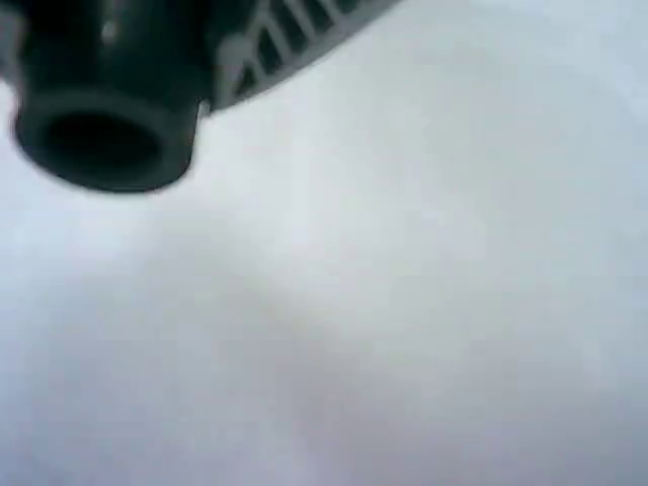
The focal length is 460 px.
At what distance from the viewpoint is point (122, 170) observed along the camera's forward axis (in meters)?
0.084

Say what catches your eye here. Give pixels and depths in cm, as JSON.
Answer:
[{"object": "black sleeve", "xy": [102, 132], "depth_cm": 8.4}]

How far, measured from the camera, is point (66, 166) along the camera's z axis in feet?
0.270

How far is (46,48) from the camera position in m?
0.068

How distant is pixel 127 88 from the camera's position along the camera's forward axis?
0.069 m

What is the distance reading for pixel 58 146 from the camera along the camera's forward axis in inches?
3.17

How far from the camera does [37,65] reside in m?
0.068

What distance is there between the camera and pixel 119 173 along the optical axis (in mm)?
84

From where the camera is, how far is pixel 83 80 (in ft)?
0.223
